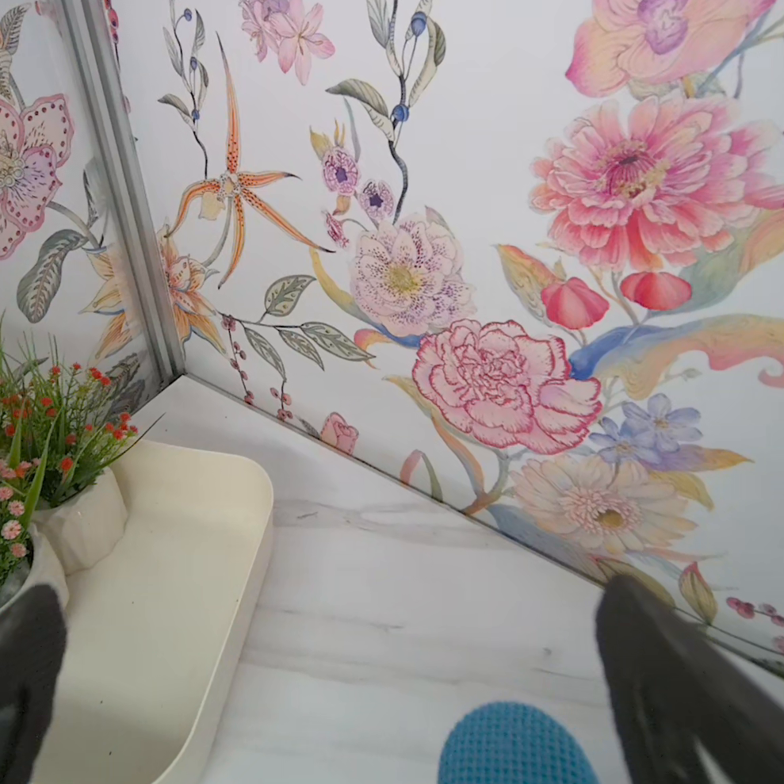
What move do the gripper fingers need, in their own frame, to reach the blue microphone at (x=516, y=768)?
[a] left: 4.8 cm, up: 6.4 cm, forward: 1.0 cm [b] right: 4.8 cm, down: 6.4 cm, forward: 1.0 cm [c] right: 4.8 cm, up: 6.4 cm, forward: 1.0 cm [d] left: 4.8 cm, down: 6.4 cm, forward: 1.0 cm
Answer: [b] right: 4.8 cm, down: 6.4 cm, forward: 1.0 cm
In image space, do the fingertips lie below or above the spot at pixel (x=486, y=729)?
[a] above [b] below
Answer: [a] above
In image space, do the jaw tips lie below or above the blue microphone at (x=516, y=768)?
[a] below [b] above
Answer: [b] above
